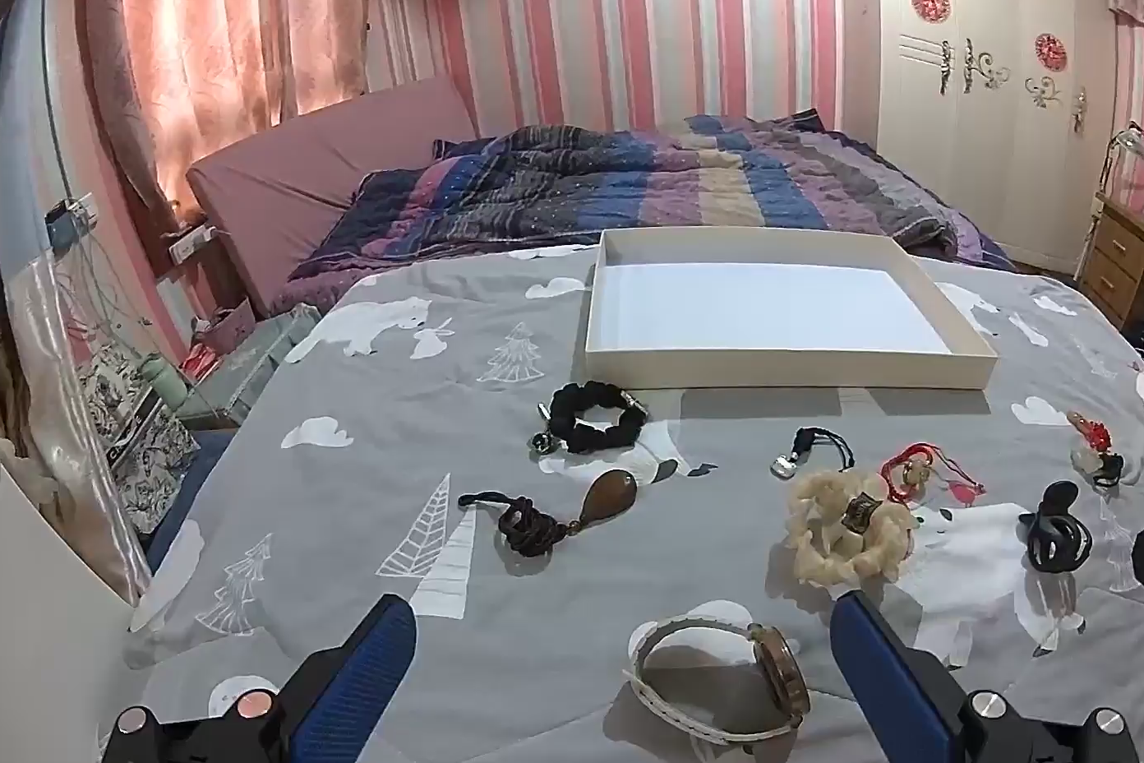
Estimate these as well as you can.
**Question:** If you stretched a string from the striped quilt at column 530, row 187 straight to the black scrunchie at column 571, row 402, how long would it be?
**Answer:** About 147.8 centimeters.

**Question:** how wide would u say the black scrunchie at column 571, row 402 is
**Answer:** About 6.3 centimeters.

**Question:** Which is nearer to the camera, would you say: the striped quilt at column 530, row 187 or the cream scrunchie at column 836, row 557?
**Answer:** The cream scrunchie.

